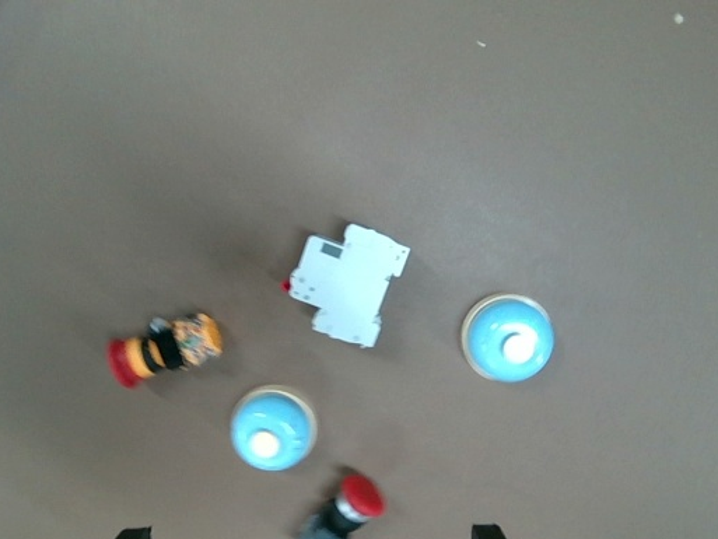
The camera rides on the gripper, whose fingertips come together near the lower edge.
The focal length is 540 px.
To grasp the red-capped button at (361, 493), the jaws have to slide right.
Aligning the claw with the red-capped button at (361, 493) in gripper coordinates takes 2.4 centimetres right and 8.6 centimetres down.
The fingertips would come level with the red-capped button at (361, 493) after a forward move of 23.7 centimetres.
